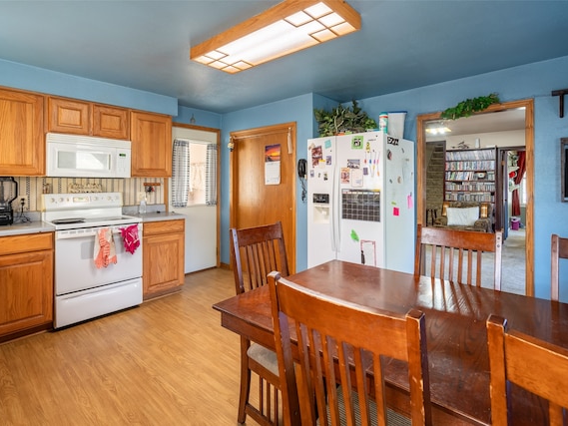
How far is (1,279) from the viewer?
8.49 feet

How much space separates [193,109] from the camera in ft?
14.7

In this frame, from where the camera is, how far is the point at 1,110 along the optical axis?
109 inches

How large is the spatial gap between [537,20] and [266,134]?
2.90 m

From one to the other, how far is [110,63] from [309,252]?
2.59 metres

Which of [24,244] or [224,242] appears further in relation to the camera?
[224,242]

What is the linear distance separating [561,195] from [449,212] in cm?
476

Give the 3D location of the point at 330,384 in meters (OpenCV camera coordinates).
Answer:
(0.12, 0.42, 0.79)

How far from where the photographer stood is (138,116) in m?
3.65

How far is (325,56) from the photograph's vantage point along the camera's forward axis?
2.63 meters

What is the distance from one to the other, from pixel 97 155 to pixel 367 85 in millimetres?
2894

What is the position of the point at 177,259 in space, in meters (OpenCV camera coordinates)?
(-1.26, 0.56, 3.83)

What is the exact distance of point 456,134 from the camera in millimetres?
7688

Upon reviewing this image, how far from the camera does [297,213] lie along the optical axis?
3893mm

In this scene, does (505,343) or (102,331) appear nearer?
(505,343)

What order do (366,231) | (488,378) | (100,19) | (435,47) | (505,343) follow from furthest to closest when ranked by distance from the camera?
(366,231), (435,47), (100,19), (488,378), (505,343)

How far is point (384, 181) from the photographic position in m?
2.93

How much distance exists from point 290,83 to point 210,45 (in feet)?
3.95

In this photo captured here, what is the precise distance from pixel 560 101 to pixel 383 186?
60.6 inches

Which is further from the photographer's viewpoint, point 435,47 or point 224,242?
point 224,242

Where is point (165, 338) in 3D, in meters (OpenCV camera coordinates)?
(-1.01, 1.07, 2.76)

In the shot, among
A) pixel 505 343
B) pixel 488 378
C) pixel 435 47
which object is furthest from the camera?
pixel 435 47

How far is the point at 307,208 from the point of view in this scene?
353 cm
